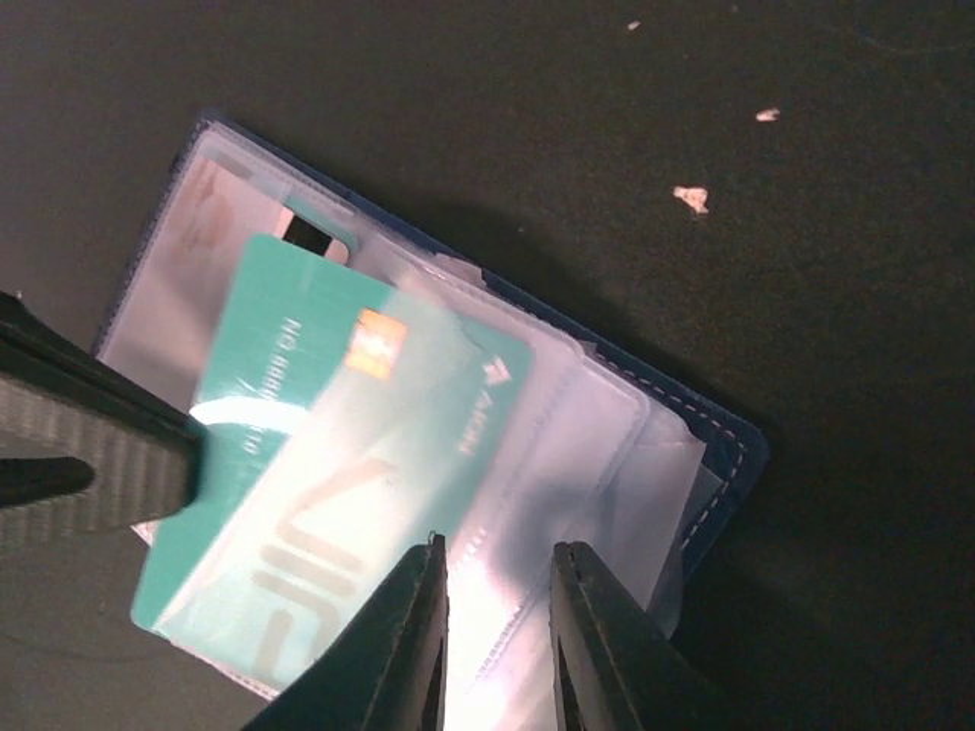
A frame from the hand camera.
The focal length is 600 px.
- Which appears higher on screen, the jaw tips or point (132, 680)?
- The jaw tips
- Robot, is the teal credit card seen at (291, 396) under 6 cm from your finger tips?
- Yes
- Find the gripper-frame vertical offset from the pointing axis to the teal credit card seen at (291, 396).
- 2.0 cm up
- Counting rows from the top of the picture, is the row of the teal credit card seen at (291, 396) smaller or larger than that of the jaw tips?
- Smaller
